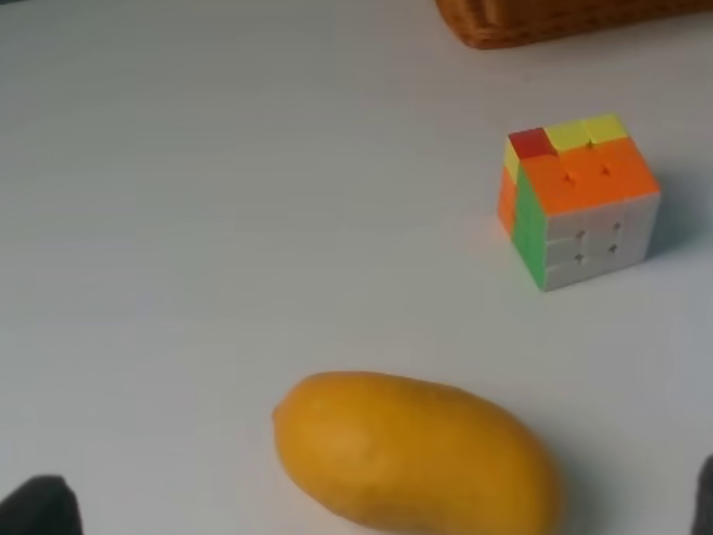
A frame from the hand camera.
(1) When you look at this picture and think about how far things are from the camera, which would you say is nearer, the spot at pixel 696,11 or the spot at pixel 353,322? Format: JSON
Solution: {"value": "spot at pixel 353,322"}
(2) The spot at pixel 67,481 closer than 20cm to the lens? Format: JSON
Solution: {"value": false}
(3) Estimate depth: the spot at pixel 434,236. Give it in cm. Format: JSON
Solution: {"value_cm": 51.0}
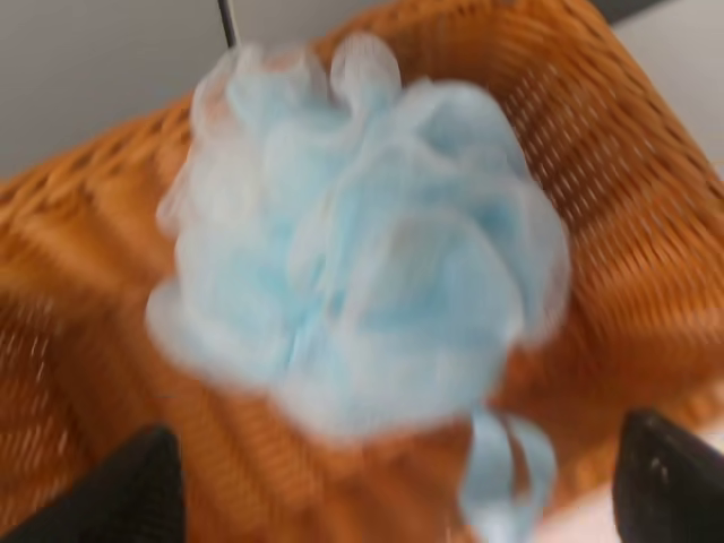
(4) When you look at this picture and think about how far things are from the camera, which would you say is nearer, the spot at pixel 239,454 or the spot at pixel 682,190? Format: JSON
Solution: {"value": "spot at pixel 682,190"}
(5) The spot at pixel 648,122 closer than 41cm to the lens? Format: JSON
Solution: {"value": true}
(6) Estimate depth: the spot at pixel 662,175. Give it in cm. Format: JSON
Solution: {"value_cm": 25.7}
